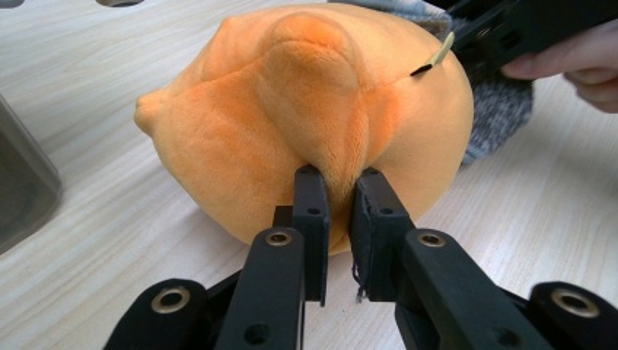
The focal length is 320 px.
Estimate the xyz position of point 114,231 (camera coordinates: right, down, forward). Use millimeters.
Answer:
(-105, 30, 170)

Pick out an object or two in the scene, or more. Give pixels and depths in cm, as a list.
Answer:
- orange plush toy (305, 110): 9.5 cm

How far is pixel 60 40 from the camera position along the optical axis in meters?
0.27

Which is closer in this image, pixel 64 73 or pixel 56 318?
pixel 56 318

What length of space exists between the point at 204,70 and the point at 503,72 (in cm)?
15.7

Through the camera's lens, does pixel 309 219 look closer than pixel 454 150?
Yes

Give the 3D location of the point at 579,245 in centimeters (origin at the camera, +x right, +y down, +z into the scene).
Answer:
(16.4, 4.3, 19.0)

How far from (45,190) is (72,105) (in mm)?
89

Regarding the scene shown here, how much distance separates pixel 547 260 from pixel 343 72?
17.7 cm

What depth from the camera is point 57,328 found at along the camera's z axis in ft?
0.46

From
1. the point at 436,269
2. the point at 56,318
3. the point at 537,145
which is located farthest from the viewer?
the point at 537,145

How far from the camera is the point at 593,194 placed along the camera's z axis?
0.22 m

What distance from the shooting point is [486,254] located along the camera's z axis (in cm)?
18.2

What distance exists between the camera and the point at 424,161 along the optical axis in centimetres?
11.8

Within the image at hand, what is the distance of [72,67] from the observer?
24.7cm

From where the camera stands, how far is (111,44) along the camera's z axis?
270mm

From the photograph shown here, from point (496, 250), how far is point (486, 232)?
0.038 ft

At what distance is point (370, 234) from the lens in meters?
0.08
